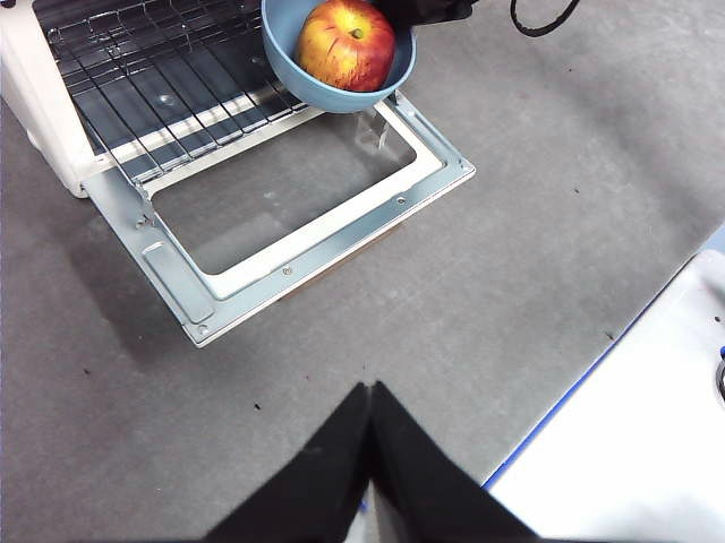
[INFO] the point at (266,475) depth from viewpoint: 37.0 centimetres
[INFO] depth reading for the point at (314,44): 40.8 centimetres
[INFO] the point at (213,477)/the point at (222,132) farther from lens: the point at (222,132)
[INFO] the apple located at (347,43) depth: 40.4 centimetres
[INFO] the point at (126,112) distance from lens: 44.6 centimetres
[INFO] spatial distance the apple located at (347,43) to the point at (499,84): 26.6 centimetres
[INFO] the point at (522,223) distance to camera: 52.0 centimetres
